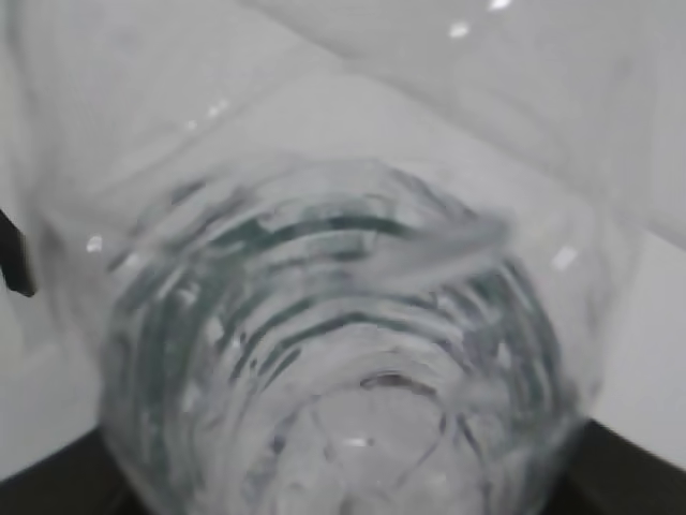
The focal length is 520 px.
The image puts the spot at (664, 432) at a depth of 33 cm.
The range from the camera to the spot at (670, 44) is 38 cm.
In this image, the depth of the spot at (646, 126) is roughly 42 cm.
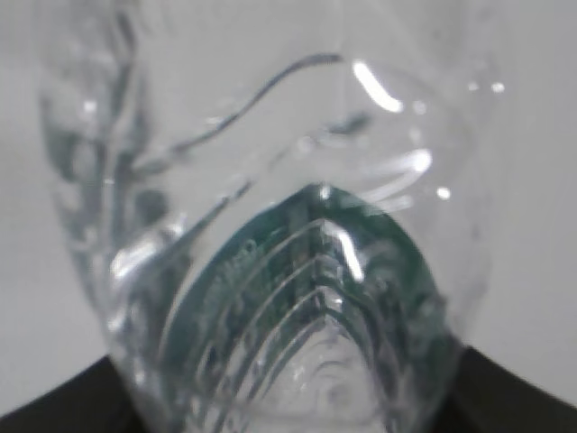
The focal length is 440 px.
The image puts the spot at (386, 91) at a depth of 34 cm.
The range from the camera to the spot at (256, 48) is 32 cm.
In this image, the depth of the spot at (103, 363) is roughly 8 cm.
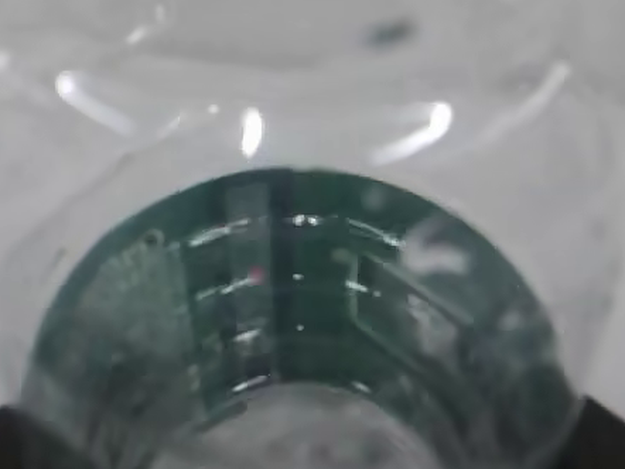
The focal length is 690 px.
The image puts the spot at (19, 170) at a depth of 26 cm.
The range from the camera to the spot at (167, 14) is 35 cm.
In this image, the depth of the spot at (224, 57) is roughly 35 cm.
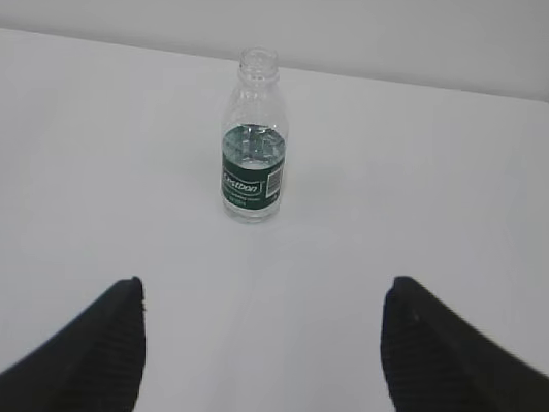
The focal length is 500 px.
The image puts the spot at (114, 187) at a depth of 51 cm.
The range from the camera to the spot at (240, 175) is 44 cm.
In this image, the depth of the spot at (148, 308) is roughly 42 cm.
